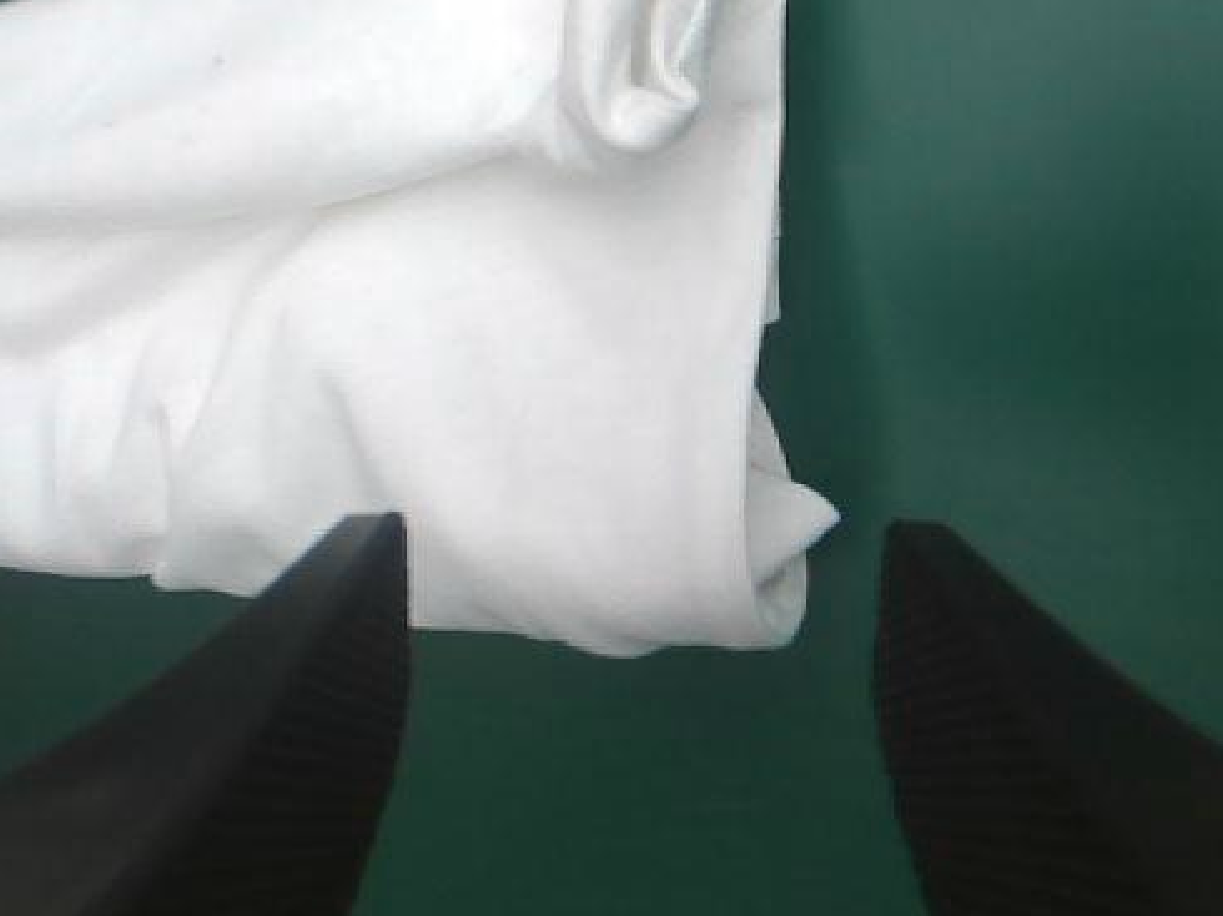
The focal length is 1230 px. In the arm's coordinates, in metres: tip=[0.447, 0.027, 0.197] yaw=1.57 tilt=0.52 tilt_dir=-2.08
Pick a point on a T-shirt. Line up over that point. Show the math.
T-shirt: at (335, 218)
Spot straight below the gripper: (915, 399)
Gap right in the picture ≈ -0.106 m
Gap up in the picture ≈ 0.030 m
Picture right, in the arm's axes = (cos(yaw), sin(yaw)) = (cos(1.57), sin(1.57)) = (0.001, 1.000)
Picture up, in the arm's axes = (-sin(yaw), cos(yaw)) = (-1.000, 0.001)
Move = gap right × picture right + gap up × picture up = -0.106 × (0.001, 1.000) + 0.030 × (-1.000, 0.001) = (-0.030, -0.106) m
New position = tip + move = (0.447, 0.027) + (-0.030, -0.106) = (0.417, -0.079) m
Length of the move = √((-0.030)² + (-0.106)²) = 0.110 m
Lined up to begin with (within 0.02 m)? 0.110 ≥ 0.02, so no
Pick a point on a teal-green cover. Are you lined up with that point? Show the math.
Teal-green cover: at (1131, 116)
Spot straight below the gripper: (915, 399)
Gap right in the picture ≈ 0.033 m
Gap up in the picture ≈ 0.052 m
Picture right, in the arm's axes = (cos(yaw), sin(yaw)) = (cos(1.57), sin(1.57)) = (0.001, 1.000)
Picture up, in the arm's axes = (-sin(yaw), cos(yaw)) = (-1.000, 0.001)
Move = gap right × picture right + gap up × picture up = 0.033 × (0.001, 1.000) + 0.052 × (-1.000, 0.001) = (-0.052, 0.033) m
New position = tip + move = (0.447, 0.027) + (-0.052, 0.033) = (0.395, 0.060) m
Length of the move = √((-0.052)² + 0.033²) = 0.062 m
Lined up (within 0.02 m)? 0.062 ≥ 0.02, so no
